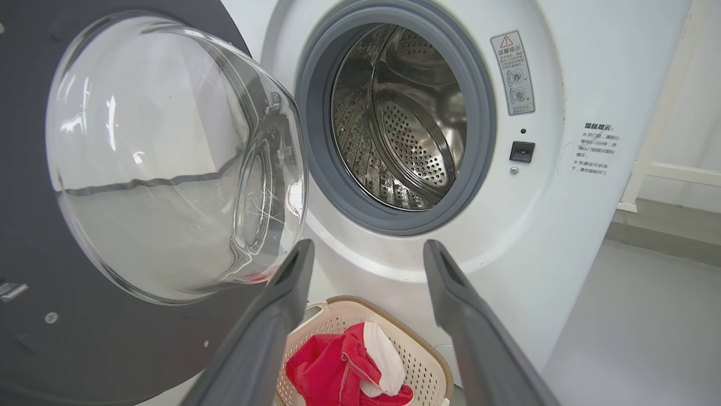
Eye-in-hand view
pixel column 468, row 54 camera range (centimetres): 28.9
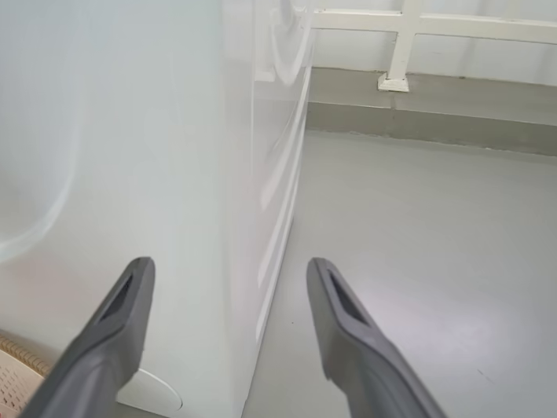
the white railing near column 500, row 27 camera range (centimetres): 84.7
